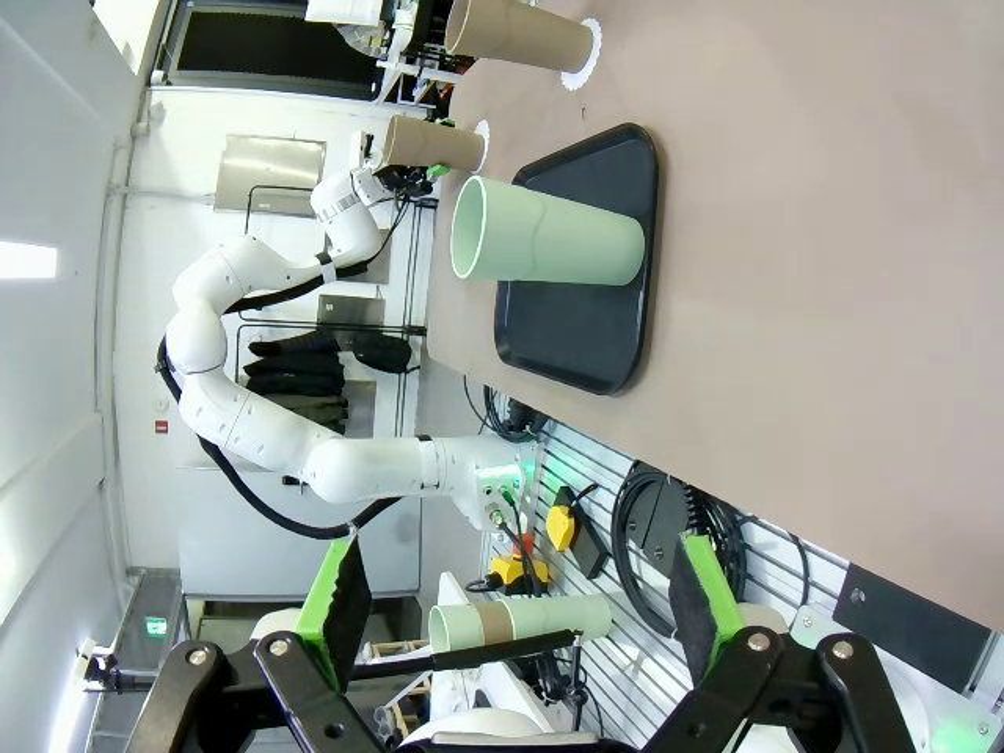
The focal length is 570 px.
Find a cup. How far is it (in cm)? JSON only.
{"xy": [513, 231], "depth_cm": 43.4}
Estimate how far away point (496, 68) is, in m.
0.86
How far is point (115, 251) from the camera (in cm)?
341.9
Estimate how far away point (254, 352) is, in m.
3.83
